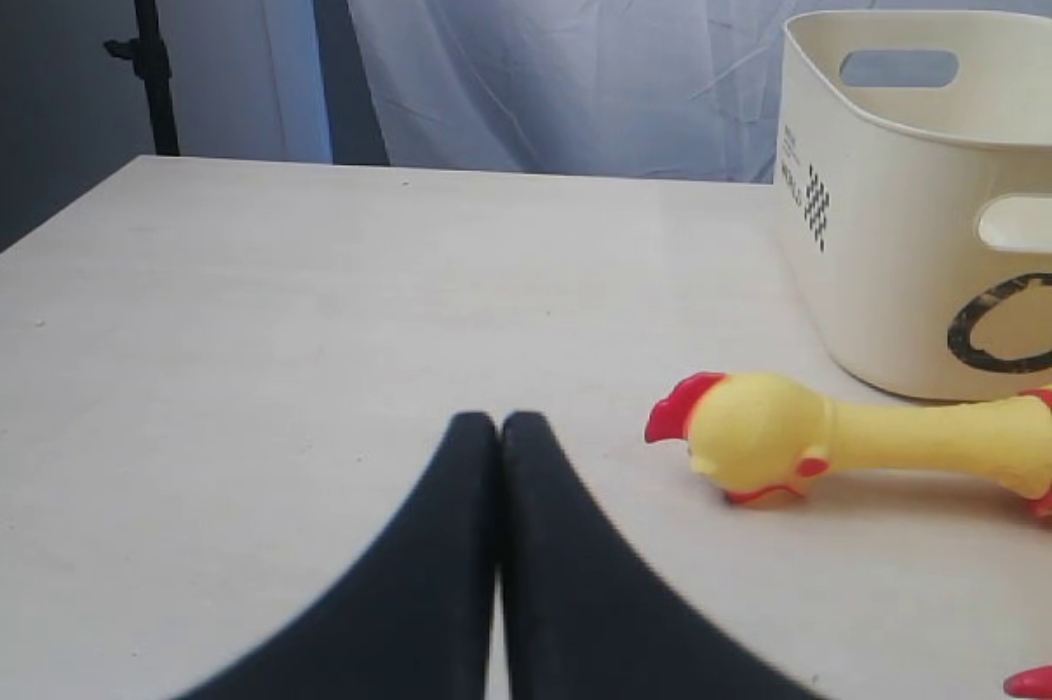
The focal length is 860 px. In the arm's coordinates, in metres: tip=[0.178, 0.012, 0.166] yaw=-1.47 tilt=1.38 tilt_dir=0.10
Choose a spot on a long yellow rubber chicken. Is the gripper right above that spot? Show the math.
Long yellow rubber chicken: pixel (763, 434)
Where the gripper would land: below the image
Offset right in the image ≈ 0.108 m
Offset up in the image ≈ 0.174 m
Image right, in the arm's axes = (cos(yaw), sin(yaw)) = (cos(-1.47), sin(-1.47)) = (0.101, -0.995)
Image up, in the arm's axes = (-sin(yaw), cos(yaw)) = (0.995, 0.101)
Move = offset right × image right + offset up × image up = 0.108 × (0.101, -0.995) + 0.174 × (0.995, 0.101) = (0.184, -0.090) m
New position = tip + move = (0.178, 0.012) + (0.184, -0.090) = (0.362, -0.078) m
Distance to move = √(0.184² + (-0.090)²) = 0.205 m
Lined up (within 0.02 m)? 0.205 ≥ 0.02, so no
